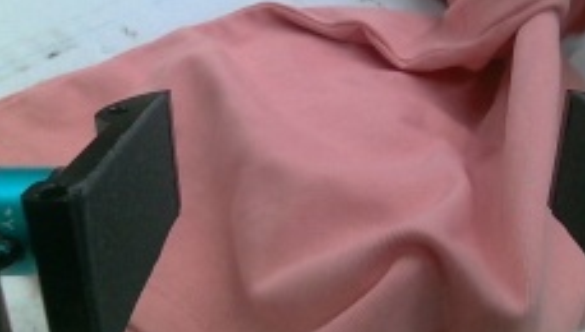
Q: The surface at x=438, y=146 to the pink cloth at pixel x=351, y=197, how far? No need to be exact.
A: It comes to 53 mm.
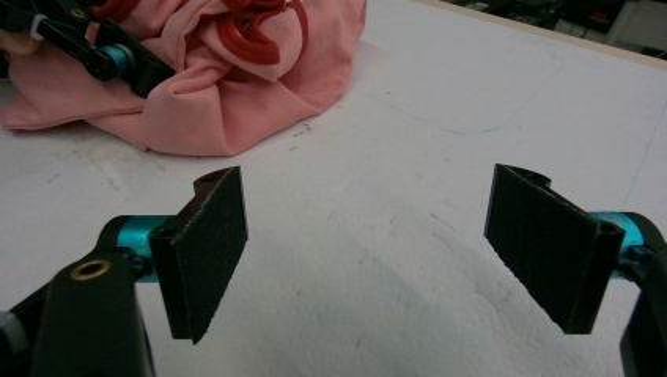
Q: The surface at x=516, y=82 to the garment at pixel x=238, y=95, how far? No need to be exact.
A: It comes to 200 mm.
